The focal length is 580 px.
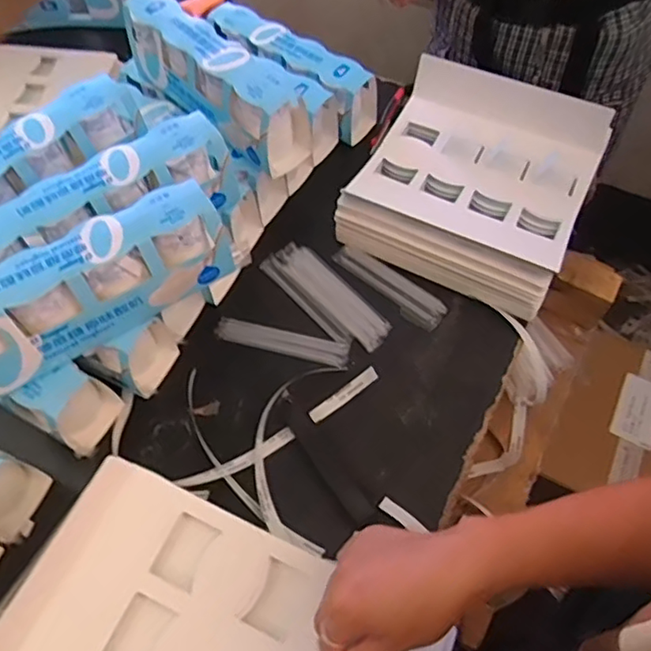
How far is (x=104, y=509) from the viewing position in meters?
0.500

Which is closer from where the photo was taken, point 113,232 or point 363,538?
point 363,538

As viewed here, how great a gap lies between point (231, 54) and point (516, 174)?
1.265ft

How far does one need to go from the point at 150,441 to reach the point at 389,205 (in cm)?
36.8

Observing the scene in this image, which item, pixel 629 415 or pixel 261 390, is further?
pixel 629 415

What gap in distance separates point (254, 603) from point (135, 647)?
0.090 meters

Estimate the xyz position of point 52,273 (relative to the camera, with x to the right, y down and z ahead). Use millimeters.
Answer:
(-229, -45, 503)

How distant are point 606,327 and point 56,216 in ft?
4.571

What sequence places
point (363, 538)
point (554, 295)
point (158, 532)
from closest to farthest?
point (363, 538), point (158, 532), point (554, 295)

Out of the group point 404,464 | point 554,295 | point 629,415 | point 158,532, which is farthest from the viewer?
point 629,415

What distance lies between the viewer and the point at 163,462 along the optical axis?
615 mm

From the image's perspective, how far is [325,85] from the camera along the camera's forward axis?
74.6cm

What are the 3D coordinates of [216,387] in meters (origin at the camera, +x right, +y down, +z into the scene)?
(-0.119, 0.066, 0.655)

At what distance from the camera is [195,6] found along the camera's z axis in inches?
35.42

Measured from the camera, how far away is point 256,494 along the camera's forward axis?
0.597 m

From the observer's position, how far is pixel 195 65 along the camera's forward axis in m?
0.638

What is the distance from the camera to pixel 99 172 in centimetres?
55.2

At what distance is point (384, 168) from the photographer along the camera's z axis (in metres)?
0.754

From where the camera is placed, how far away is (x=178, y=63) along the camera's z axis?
0.660 m

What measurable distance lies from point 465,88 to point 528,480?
1.693 ft

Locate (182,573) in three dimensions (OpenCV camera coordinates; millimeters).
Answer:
(-113, 196, 492)

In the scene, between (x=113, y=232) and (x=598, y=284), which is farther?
(x=598, y=284)

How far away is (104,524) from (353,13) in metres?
1.035
